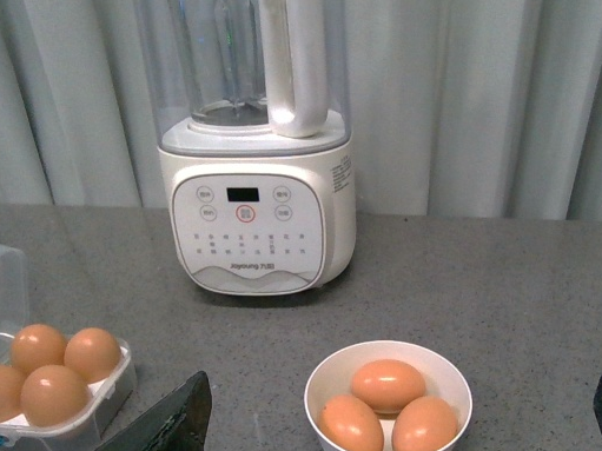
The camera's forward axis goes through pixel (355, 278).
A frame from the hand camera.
What is the 3D position of the egg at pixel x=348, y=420 relative to the camera, given as x, y, z in centimetres with axes x right, y down, z forward?
(-0.5, 9.6, 32.0)
